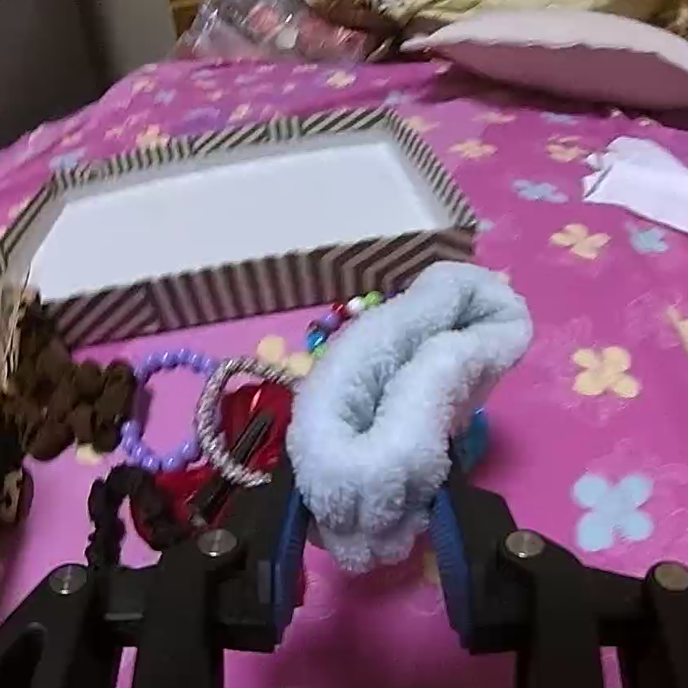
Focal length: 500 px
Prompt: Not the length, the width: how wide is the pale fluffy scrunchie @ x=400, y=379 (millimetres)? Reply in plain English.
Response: The pale fluffy scrunchie @ x=400, y=379 is approximately 35 millimetres in width.

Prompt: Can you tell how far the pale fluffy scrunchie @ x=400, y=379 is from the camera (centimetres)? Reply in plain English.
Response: From the viewpoint of this photo, the pale fluffy scrunchie @ x=400, y=379 is 11.4 centimetres away.

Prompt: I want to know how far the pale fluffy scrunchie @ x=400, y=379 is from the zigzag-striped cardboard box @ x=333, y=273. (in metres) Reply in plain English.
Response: The pale fluffy scrunchie @ x=400, y=379 and the zigzag-striped cardboard box @ x=333, y=273 sit about 0.153 metres from each other.

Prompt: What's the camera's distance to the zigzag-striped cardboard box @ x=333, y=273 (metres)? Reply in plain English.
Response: The camera sees the zigzag-striped cardboard box @ x=333, y=273 at a depth of 0.260 metres.

